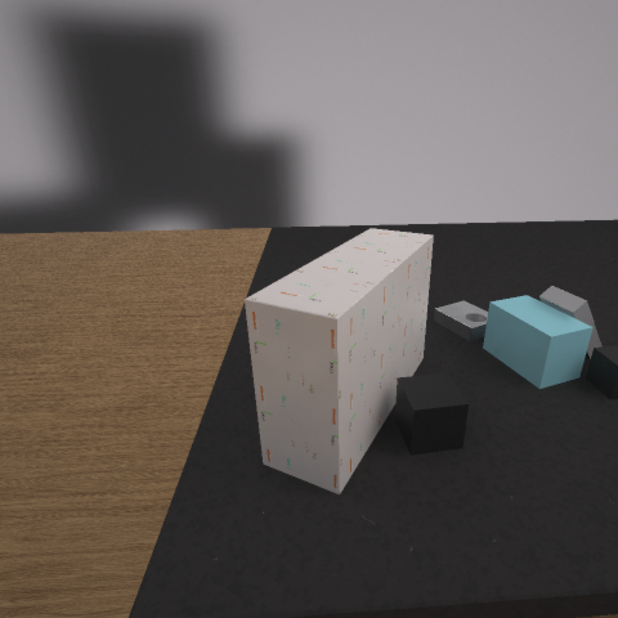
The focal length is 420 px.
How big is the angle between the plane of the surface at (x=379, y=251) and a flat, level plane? 0 deg
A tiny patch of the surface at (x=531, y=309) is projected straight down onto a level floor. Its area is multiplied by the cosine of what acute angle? 0 deg
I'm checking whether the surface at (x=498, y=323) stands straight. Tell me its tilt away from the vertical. 0 deg
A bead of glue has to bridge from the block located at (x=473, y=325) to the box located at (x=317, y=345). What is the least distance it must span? 3.5 inches
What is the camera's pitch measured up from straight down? 66 deg
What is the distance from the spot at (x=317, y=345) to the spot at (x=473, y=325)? 14.4 inches
